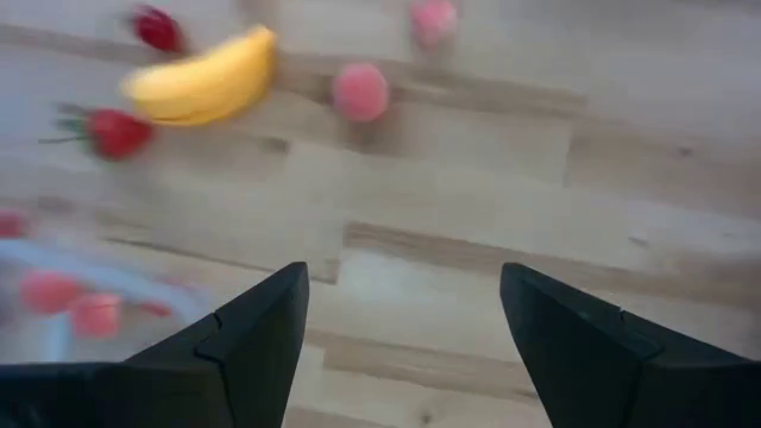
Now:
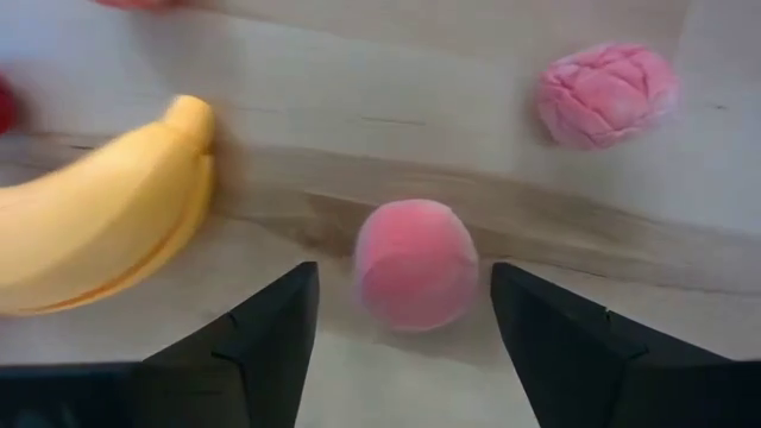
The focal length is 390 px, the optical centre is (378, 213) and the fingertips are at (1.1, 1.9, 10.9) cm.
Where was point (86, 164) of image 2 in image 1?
[220, 53]
